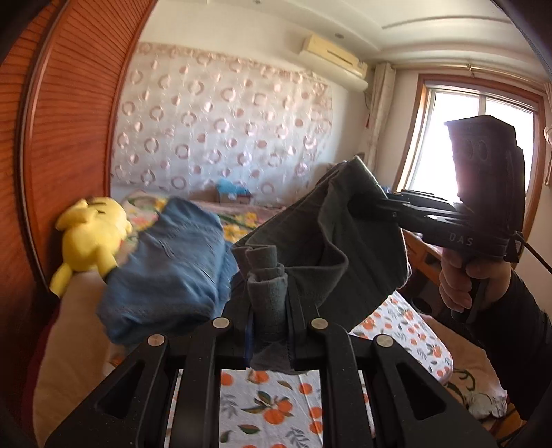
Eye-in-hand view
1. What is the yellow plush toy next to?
It is next to the blue denim-like cloth, on that cloth's left side.
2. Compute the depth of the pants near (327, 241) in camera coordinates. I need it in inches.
Its depth is about 5.0 inches.
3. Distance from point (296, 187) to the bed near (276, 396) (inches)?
87.5 inches
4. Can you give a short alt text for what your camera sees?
A gripper reaches over a bed with clothes on it, while a hand on the right holds another black device in a bright bedroom.
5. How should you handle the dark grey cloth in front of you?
Pinch a fold of the fabric firmly and lift it slowly so it doesn't snag or slip.
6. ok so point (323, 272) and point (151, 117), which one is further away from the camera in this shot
The more distant is point (151, 117).
